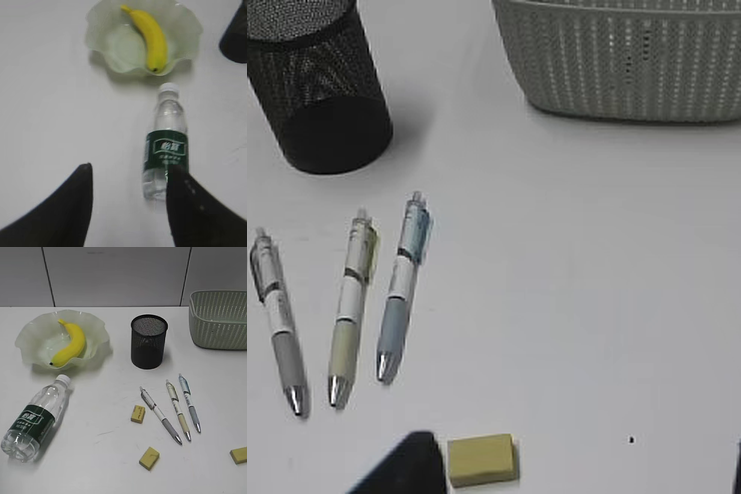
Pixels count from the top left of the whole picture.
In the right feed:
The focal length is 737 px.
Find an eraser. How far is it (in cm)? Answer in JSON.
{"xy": [481, 460], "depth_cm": 36.0}
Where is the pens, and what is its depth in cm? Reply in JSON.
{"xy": [347, 309], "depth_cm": 42.4}
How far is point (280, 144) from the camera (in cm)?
50.0
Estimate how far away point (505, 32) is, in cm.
49.2
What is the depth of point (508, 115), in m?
0.539
